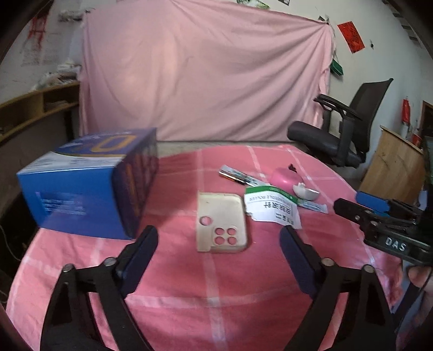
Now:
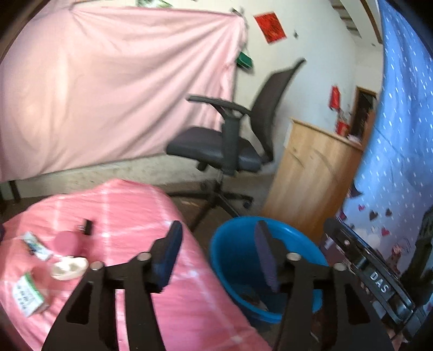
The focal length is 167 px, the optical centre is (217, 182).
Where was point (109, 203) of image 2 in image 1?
[297, 158]
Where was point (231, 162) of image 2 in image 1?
[344, 155]
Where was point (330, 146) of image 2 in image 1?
[409, 154]
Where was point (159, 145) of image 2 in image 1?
[264, 133]
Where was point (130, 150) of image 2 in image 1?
[238, 133]
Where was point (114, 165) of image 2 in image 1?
[217, 144]
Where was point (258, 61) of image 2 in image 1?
[345, 69]
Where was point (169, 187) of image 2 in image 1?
hidden
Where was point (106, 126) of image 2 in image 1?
[218, 107]
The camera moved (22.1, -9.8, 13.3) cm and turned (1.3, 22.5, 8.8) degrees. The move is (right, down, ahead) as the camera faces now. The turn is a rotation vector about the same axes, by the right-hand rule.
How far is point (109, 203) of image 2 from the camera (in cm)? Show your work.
Match in image 1: (297, 158)
Lens distortion: too large to triangulate
Estimated depth ≈ 25.1 cm
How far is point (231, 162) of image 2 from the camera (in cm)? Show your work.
Match in image 1: (344, 155)
Lens distortion: too large to triangulate
Estimated depth ≈ 60.2 cm
